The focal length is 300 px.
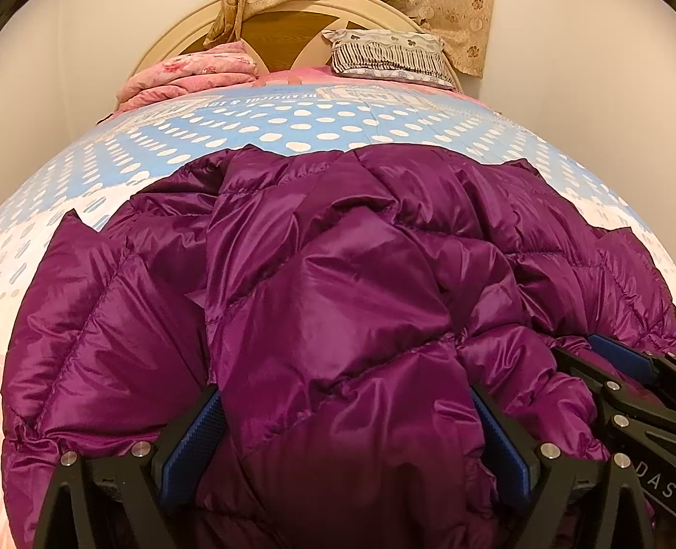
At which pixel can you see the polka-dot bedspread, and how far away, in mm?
(293, 123), 397 mm

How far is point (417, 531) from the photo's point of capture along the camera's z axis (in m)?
0.05

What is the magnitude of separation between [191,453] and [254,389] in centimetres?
2.9

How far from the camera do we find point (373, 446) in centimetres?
6.2

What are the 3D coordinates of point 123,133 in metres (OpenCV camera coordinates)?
(-0.488, -0.340, 0.486)

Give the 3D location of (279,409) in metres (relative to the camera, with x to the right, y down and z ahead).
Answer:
(-0.016, 0.035, 0.071)

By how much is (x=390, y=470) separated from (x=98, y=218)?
30.4cm

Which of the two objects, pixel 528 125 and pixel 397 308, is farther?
pixel 528 125

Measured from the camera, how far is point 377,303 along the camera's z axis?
0.08 m

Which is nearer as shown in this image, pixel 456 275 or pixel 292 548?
pixel 292 548

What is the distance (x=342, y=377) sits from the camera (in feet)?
0.23

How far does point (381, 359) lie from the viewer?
75mm

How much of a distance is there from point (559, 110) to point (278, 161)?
189.0 centimetres

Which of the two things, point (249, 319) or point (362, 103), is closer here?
point (249, 319)

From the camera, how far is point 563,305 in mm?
112

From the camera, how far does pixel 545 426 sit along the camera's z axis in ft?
0.22

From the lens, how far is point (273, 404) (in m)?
0.07

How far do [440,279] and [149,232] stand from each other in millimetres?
134
